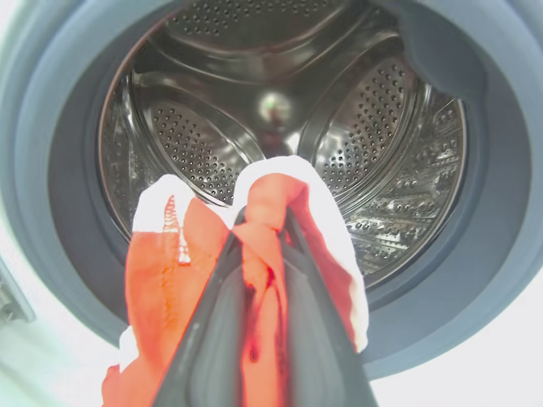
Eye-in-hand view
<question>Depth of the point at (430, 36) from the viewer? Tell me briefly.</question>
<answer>14.3 cm.</answer>
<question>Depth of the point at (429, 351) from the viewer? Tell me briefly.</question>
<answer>22.7 cm.</answer>
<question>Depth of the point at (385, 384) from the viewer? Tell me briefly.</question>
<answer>26.2 cm.</answer>
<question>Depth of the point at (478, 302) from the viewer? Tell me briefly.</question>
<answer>20.0 cm.</answer>
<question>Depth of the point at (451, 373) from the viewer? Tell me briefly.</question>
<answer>24.9 cm.</answer>
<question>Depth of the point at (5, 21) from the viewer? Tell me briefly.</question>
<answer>11.7 cm.</answer>
